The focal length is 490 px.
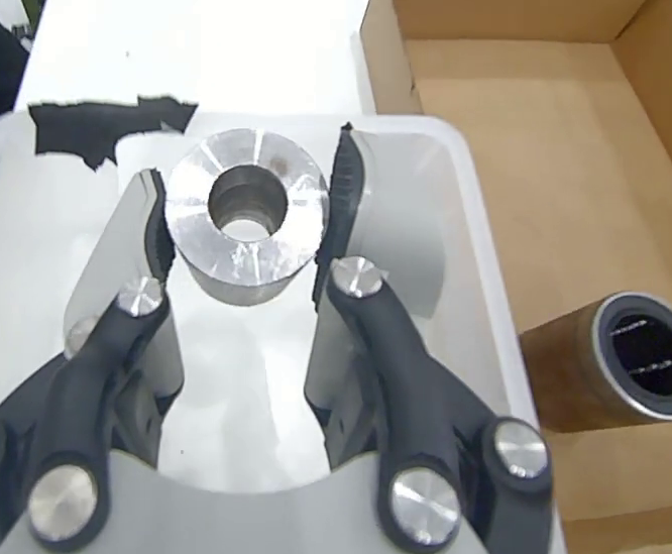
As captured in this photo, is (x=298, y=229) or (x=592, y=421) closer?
(x=298, y=229)

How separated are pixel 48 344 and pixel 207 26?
9.38 inches

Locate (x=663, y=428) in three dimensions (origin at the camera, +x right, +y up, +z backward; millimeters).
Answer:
(165, -76, -279)

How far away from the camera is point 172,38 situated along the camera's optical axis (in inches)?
12.23

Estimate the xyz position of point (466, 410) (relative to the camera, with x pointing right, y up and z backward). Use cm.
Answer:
(2.0, -2.1, -8.7)

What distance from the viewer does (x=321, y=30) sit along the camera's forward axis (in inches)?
13.25

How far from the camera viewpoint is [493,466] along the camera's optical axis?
0.255ft

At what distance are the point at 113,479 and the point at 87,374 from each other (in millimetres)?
18

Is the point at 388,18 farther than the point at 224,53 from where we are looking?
No

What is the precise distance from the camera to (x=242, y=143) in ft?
0.37

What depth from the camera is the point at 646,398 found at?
20.7cm

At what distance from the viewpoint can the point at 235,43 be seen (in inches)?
12.58

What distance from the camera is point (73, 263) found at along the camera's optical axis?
25.0 centimetres

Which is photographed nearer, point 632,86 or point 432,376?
point 432,376

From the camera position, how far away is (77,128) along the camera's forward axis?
0.581 feet

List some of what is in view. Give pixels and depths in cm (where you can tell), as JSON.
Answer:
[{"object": "silver metal bushing", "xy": [284, 189]}, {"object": "white plastic bin", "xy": [476, 226], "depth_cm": 19.1}, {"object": "dark cylindrical sleeve", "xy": [620, 364]}]

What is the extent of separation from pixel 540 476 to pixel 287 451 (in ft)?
0.60

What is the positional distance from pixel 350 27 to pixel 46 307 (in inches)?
11.04
